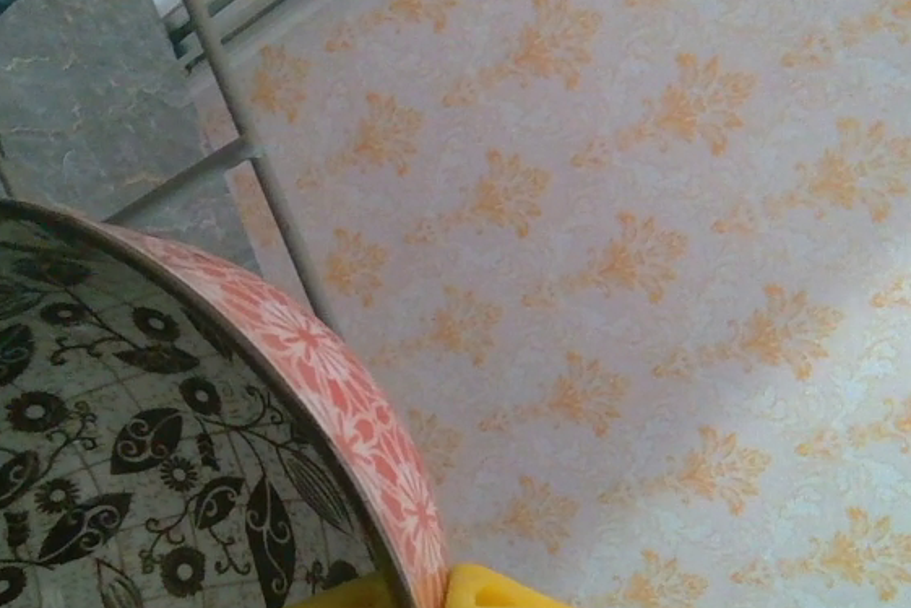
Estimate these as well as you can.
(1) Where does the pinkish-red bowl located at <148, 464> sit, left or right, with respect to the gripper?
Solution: I'd say left.
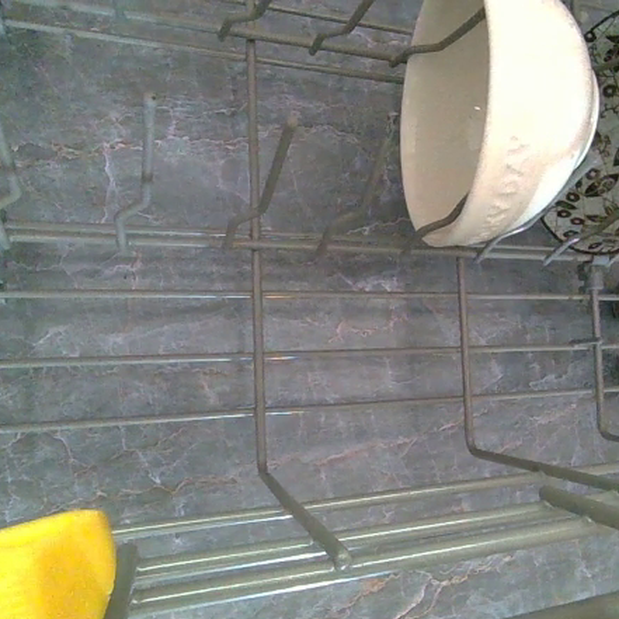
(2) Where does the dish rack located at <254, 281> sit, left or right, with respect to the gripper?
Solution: I'd say left.
